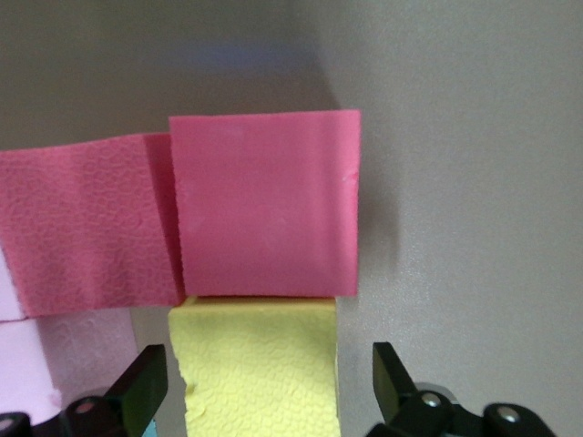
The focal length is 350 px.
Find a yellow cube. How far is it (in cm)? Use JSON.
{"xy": [260, 370], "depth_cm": 12.2}
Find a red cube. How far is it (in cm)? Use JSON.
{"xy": [263, 213], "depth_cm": 11.3}
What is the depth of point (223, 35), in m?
0.16
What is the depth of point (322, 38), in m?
0.15
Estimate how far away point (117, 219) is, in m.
0.12
